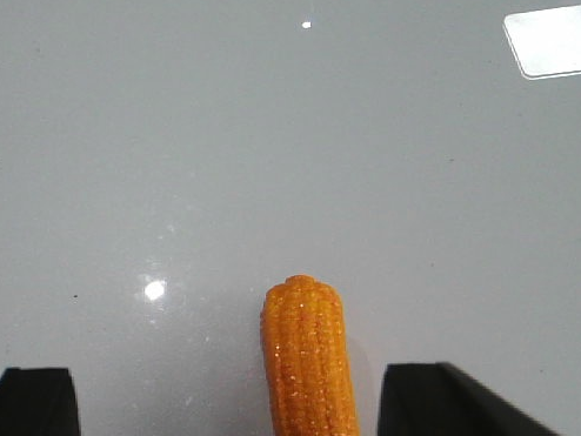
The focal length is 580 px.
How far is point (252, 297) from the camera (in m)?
0.371
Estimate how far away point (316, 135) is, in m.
0.436
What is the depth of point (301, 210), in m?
0.401
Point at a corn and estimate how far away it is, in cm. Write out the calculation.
Position in the image: (314, 414)
Edges: (273, 418), (354, 406)
Size in pixels = sqrt((354 - 273)^2 + (418 - 406)^2) = 82 px
Real size ≈ 4.1 cm
Depth = focal length * real size / size in pixels = 580 * 4.1 / 82 = 29.0 cm
